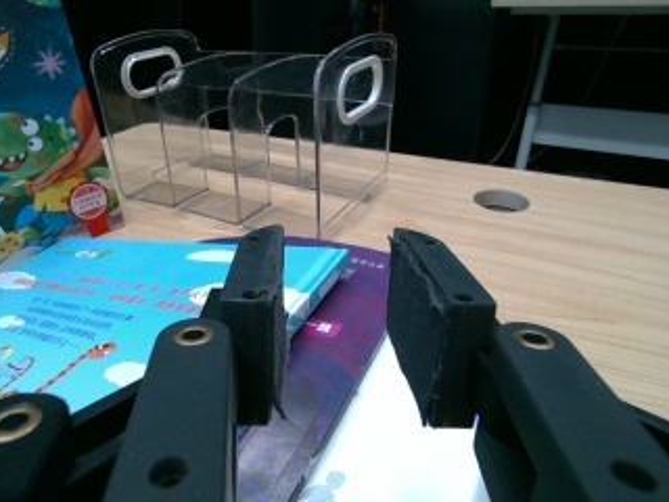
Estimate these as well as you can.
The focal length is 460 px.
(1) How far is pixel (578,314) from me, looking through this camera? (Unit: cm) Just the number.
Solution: 30.1
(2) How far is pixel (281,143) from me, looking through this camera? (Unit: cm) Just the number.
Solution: 59.4
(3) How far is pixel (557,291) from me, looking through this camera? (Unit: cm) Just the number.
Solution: 32.1
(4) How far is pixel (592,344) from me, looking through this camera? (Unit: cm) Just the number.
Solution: 27.8
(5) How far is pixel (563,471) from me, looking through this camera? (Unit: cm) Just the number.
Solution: 5.1
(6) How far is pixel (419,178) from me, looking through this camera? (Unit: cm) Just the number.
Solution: 49.2
